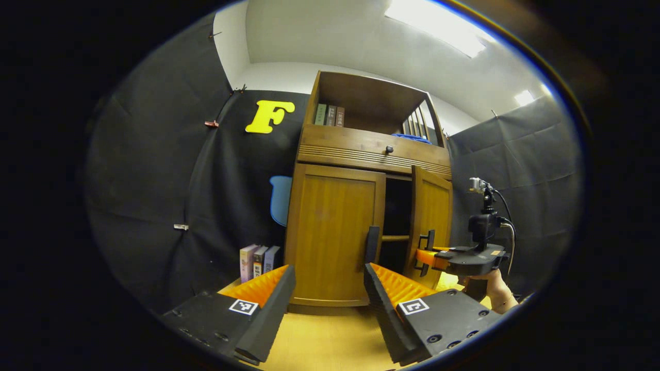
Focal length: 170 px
Input: Give me the depth of the knob @ <389, 149>. Tell me briefly.
Output: Approximately 48.0 cm.
Input: Give me the depth of the black handle @ <372, 245>. Tell me briefly.
Output: Approximately 41.8 cm.
Input: Give me the depth of pixel <404, 104>. Tell me briefly.
Output: Approximately 76.8 cm.
Input: Give me the depth of the wooden shoe cabinet @ <360, 155>. Tell me briefly.
Output: Approximately 49.1 cm.
Input: Give me the depth of pixel <330, 226>. Tell me briefly.
Output: Approximately 45.1 cm.
Input: Give me the depth of pixel <439, 151>. Tell me briefly.
Output: Approximately 51.9 cm.
Input: How much farther than pixel <439, 156> is pixel <214, 288> from the camera? Tell me briefly.
Output: Estimated 14.5 cm.
